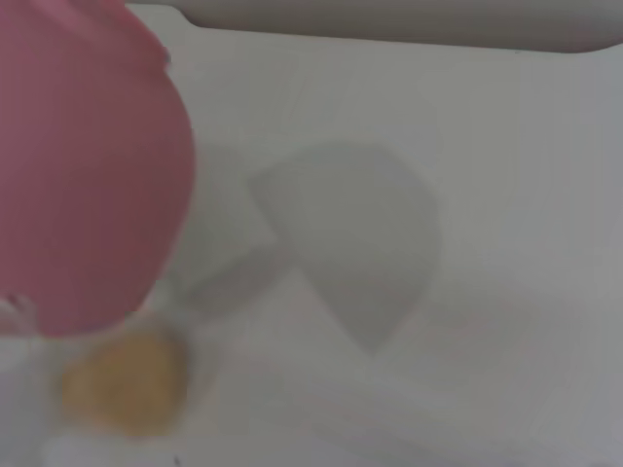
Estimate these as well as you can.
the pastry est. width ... 5.8 cm
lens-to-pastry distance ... 33.6 cm
